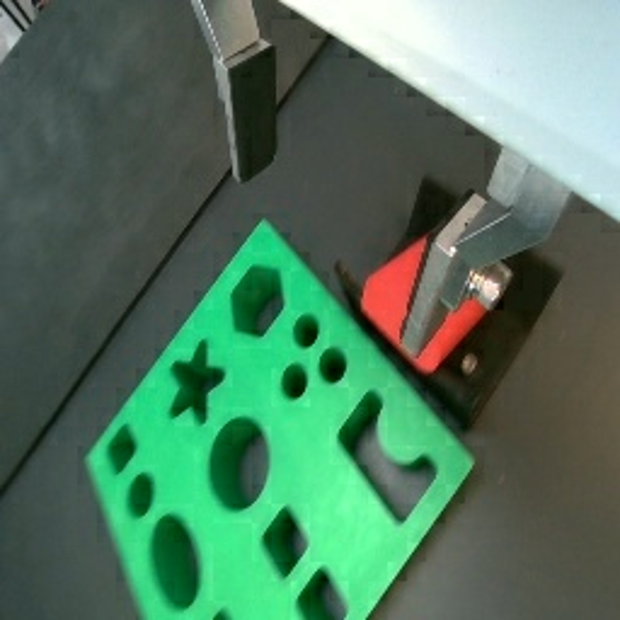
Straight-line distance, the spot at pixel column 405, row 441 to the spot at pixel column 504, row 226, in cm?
18.0cm
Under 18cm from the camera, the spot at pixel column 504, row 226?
yes
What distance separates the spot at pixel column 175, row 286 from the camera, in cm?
42.8cm
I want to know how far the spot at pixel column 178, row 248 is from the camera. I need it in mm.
444mm
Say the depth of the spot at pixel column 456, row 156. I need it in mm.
359mm
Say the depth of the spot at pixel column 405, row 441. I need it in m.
0.256m
